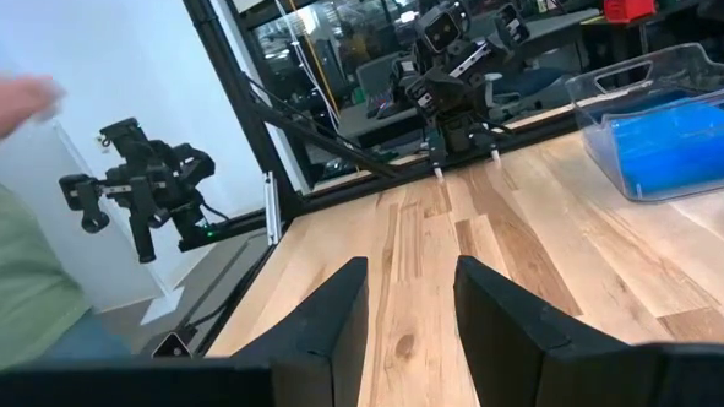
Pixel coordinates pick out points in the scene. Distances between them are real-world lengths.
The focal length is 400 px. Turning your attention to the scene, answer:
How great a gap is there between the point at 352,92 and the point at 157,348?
140.71 inches

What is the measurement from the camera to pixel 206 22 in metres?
0.702

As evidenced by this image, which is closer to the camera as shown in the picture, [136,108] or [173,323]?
[173,323]

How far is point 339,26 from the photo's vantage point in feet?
11.802

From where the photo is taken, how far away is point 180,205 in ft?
2.833

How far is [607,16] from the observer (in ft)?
7.042

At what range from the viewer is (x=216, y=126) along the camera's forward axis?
375.9 centimetres

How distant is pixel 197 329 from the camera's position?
1.624 ft

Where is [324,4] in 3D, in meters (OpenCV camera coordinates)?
(-0.340, -1.788, 3.550)

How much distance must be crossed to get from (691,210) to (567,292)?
168mm

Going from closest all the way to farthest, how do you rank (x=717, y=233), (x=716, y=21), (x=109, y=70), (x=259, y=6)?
1. (x=717, y=233)
2. (x=716, y=21)
3. (x=109, y=70)
4. (x=259, y=6)

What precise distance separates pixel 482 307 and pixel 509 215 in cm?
46.5

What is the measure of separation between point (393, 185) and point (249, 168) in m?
3.402

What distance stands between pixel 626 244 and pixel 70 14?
3868 millimetres

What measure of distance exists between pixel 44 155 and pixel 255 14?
204.8 cm

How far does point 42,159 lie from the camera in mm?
2767

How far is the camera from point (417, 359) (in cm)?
34.3

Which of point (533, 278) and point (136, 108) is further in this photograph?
point (136, 108)

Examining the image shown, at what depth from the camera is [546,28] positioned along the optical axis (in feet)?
3.587

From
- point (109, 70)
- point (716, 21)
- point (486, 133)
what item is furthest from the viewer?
point (109, 70)

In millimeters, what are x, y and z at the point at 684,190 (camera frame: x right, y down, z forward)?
(347, -14, 413)

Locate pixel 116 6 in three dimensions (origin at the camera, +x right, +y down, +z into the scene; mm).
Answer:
(-1967, -1578, 3201)
